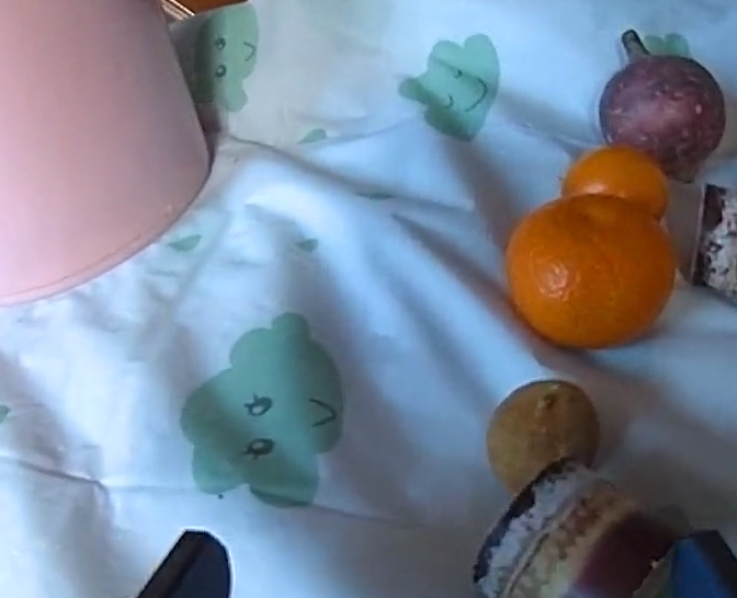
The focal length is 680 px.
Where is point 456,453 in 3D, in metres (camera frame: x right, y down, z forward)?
(0.021, 0.038, 0.160)

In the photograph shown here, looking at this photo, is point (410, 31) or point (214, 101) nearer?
point (410, 31)

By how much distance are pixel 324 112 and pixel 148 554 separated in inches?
8.47

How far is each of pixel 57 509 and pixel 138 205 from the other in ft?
0.424

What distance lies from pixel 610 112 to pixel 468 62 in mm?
79

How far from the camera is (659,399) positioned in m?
0.163

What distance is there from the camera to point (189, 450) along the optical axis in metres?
0.168

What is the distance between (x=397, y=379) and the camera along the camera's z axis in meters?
0.180

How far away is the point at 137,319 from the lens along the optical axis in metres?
0.217

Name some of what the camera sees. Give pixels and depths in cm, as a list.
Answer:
- tall pink plastic kettle (8, 32): 19.3 cm

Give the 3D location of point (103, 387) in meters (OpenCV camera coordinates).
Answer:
(-0.082, 0.026, 0.195)

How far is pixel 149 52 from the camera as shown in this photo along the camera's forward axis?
0.247 metres

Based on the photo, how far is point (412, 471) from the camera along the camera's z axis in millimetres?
157

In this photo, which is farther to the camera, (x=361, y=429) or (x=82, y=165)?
(x=82, y=165)

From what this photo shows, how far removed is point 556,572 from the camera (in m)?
0.107

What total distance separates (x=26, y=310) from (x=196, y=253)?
0.238 ft

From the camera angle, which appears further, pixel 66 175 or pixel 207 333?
pixel 66 175

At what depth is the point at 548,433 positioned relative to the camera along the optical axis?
139mm
